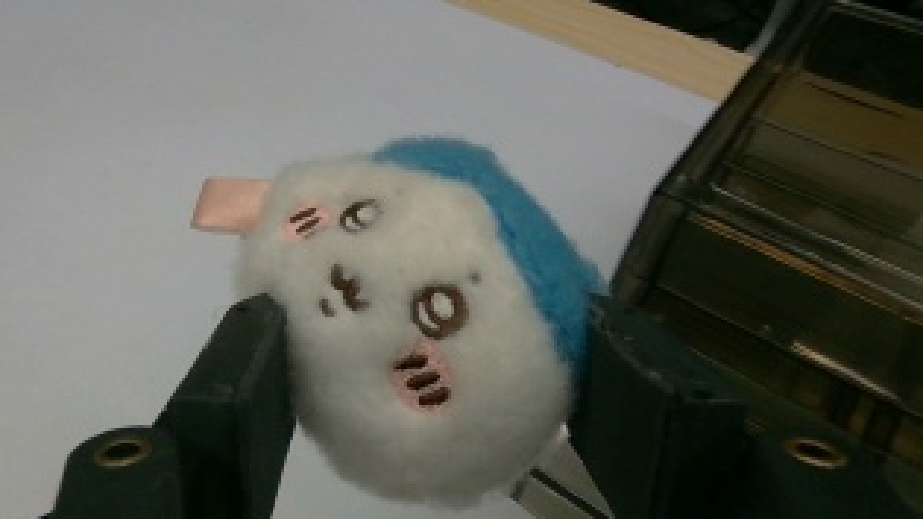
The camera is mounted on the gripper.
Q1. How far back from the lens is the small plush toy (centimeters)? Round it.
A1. around 7 cm

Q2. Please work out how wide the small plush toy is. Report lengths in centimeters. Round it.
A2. around 4 cm

